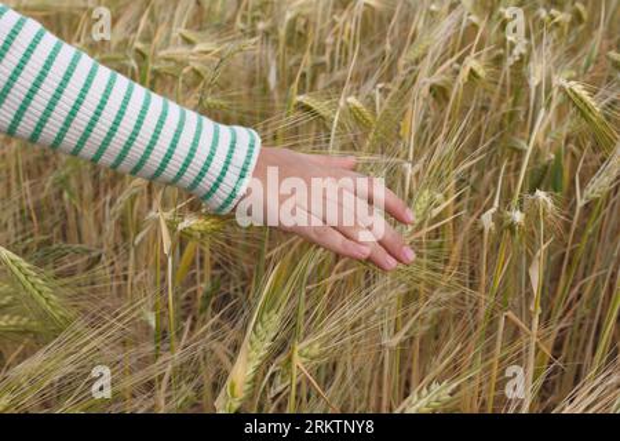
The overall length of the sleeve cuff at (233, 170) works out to 0.09m.
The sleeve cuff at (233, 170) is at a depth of 1.22m.
